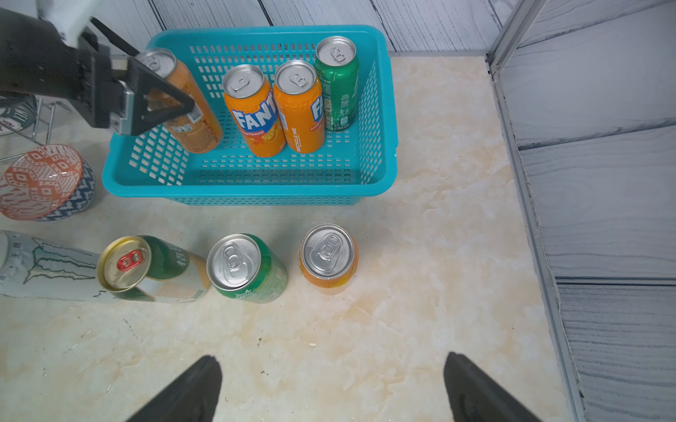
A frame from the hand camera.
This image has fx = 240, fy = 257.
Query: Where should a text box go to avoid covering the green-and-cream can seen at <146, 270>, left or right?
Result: Right
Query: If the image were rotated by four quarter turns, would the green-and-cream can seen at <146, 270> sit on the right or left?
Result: Left
